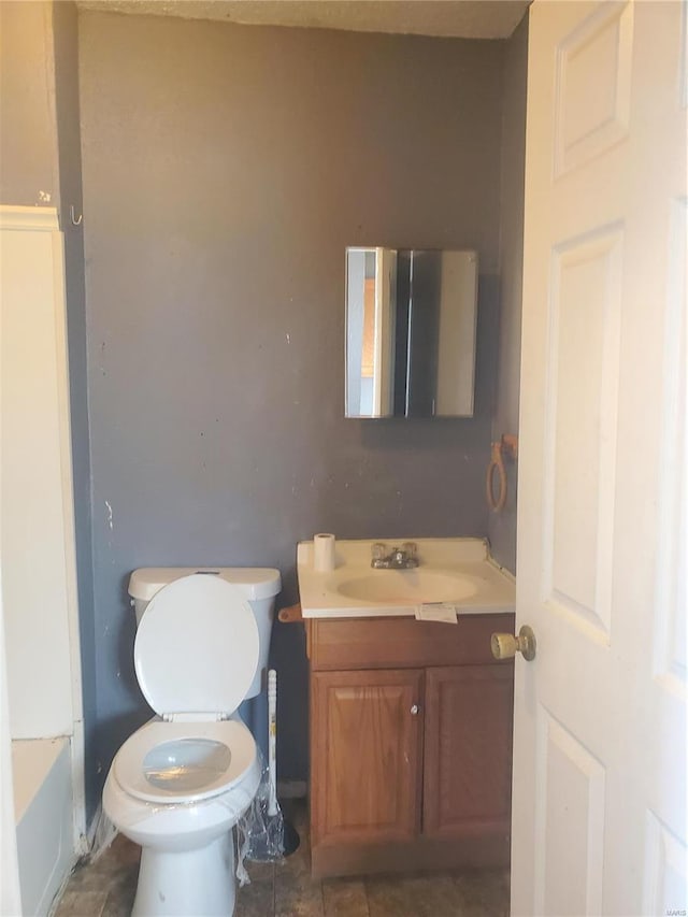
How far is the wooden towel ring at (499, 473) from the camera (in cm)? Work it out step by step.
Edges: (507, 434), (492, 511)
Real span ≈ 24.0 cm
Span in the image = sqrt((507 - 492)^2 + (511 - 434)^2) = 78 px
Focal length ≈ 690 px
Depth = focal length * real span / span in the image = 690 * 24.0 / 78 = 212.3 cm
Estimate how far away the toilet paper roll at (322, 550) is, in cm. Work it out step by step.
Edges: (324, 533), (324, 572)
Real span ≈ 12.5 cm
Span in the image = 572 - 533 = 39 px
Depth = focal length * real span / span in the image = 690 * 12.5 / 39 = 221.2 cm
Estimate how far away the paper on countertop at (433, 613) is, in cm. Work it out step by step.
Edges: (414, 610), (457, 614)
Real span ≈ 11.4 cm
Span in the image = sqrt((457 - 414)^2 + (614 - 610)^2) = 43 px
Depth = focal length * real span / span in the image = 690 * 11.4 / 43 = 182.9 cm
